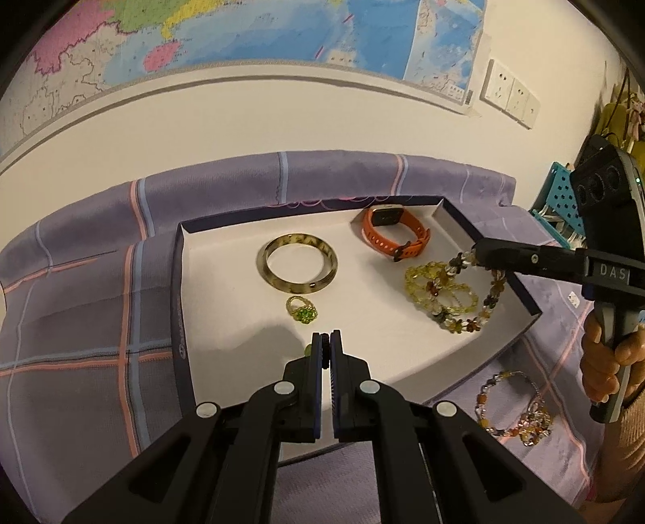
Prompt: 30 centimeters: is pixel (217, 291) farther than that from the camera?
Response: Nope.

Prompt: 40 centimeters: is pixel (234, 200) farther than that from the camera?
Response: Nope.

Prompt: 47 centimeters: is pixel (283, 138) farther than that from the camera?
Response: Nope.

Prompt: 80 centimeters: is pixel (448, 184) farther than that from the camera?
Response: Nope.

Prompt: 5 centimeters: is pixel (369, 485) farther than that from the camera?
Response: Yep.

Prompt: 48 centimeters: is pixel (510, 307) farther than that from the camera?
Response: Nope.

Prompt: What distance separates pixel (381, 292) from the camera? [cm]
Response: ~19.9 centimeters.

